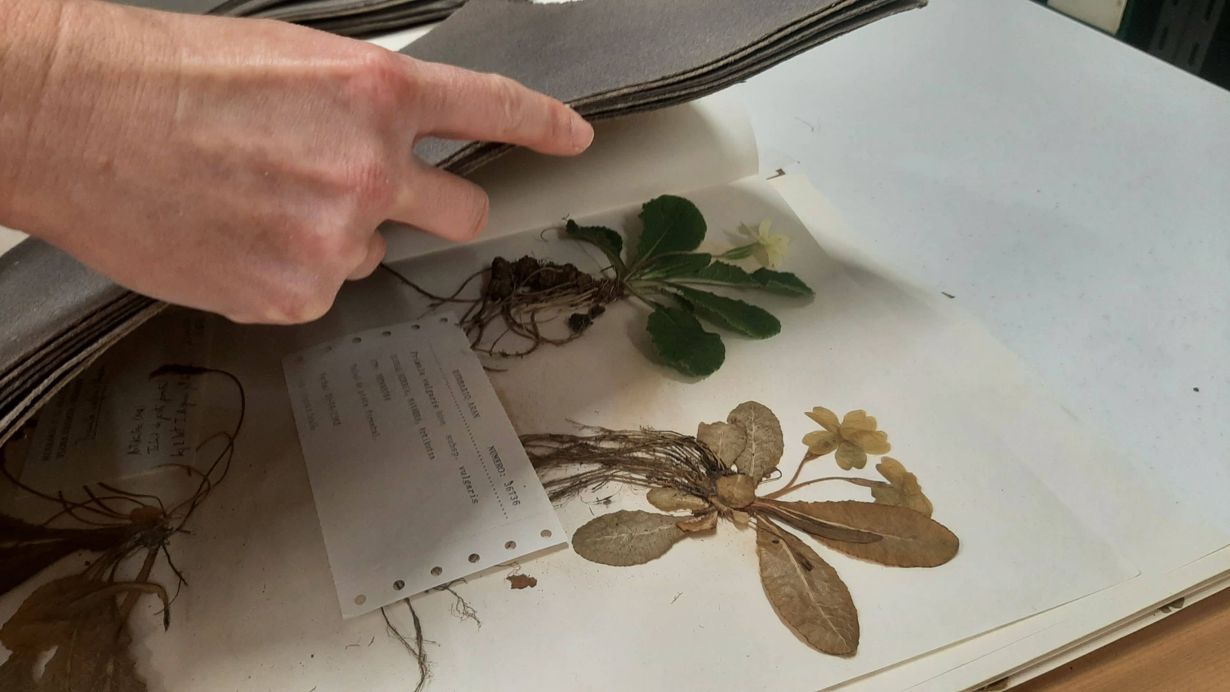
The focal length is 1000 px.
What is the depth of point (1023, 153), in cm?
48.1
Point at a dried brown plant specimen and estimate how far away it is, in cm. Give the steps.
Location: (732, 498)
Edge pixels: (529, 453), (957, 549)
Span in the image = sqrt((957 - 529)**2 + (549 - 453)**2) = 439 px
True span ~ 14.0 cm
Distance from the camera = focal length * true span / span in the image = 1000 * 14.0 / 439 = 31.9 cm
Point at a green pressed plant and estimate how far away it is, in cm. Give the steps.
Location: (637, 280)
Edge pixels: (401, 280), (800, 280)
Span in the image = 800 - 401 = 399 px
True span ~ 15.6 cm
Distance from the camera = focal length * true span / span in the image = 1000 * 15.6 / 399 = 39.1 cm
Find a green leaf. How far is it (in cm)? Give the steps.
Location: (732, 313)
Edge pixels: (673, 287), (779, 331)
Span in the image = sqrt((779 - 673)**2 + (331 - 287)**2) = 115 px
True span ~ 4.3 cm
Distance from the camera = focal length * true span / span in the image = 1000 * 4.3 / 115 = 37.4 cm
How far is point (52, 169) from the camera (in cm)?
23.9
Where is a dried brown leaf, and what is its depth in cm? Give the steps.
Location: (893, 532)
Edge pixels: (794, 504), (956, 552)
Span in the image = sqrt((956 - 794)**2 + (552 - 504)**2) = 169 px
True span ~ 5.3 cm
Distance from the camera = focal length * true span / span in the image = 1000 * 5.3 / 169 = 31.4 cm
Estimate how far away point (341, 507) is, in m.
0.316
